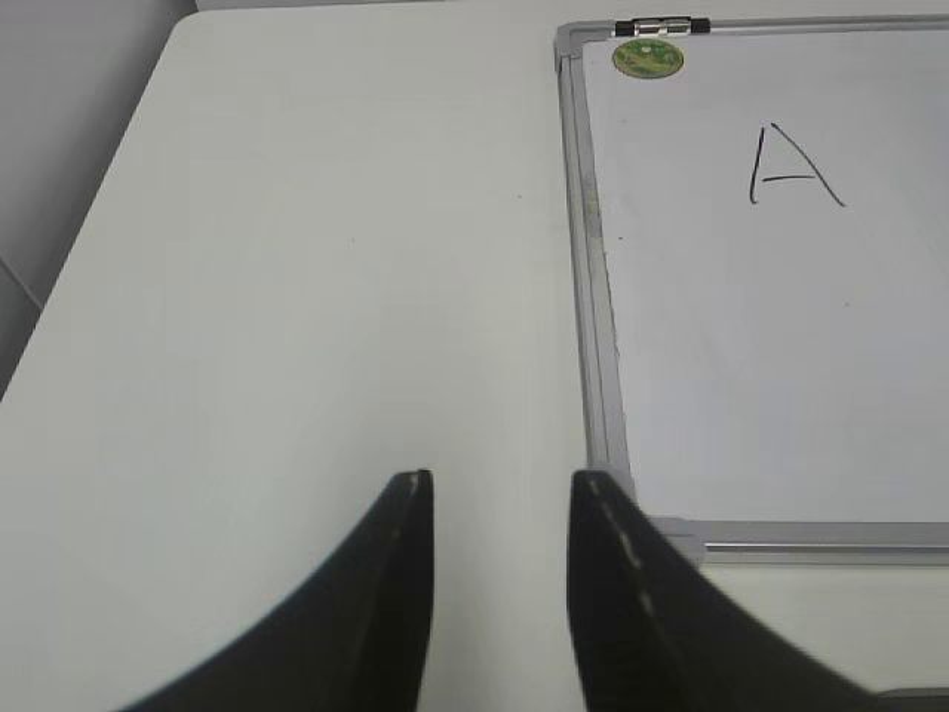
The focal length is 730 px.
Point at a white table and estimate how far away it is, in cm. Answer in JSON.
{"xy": [326, 266], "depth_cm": 47.6}
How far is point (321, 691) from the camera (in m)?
0.063
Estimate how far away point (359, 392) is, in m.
0.413
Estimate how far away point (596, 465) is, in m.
0.380
